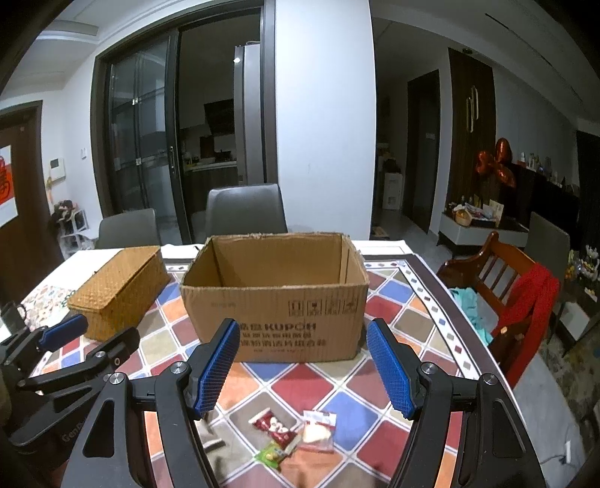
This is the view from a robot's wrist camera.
> How far away does pixel (307, 331) sit from the point where this was shot? [mm] Return JSON.
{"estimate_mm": 287}
> Depth to pixel (413, 130), please. [mm] Return JSON.
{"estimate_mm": 2701}
> Need depth of pixel (217, 421) from the camera. [mm] Return JSON.
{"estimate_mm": 235}
> How much farther away does pixel (423, 263) sit than pixel (316, 294)? [mm] Return JSON.
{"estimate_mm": 328}
> Pixel (307, 437) is how far from the camera? [mm] Return JSON.
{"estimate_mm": 217}
> How far into the scene is pixel (305, 103), counting from the camera? [mm] Return JSON.
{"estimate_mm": 1122}
> How far is pixel (307, 437) from pixel (217, 421)? [mm] Return JSON.
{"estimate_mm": 120}
